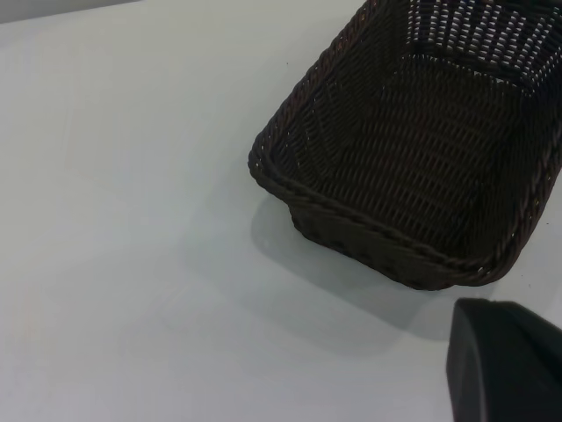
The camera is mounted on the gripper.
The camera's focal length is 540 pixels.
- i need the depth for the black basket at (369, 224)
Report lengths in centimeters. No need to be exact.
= 40
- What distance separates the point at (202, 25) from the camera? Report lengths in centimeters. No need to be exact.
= 67
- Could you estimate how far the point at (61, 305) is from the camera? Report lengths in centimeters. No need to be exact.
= 48
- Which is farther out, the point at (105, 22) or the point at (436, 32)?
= point at (105, 22)
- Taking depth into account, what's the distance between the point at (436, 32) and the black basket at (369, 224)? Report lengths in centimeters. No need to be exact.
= 29
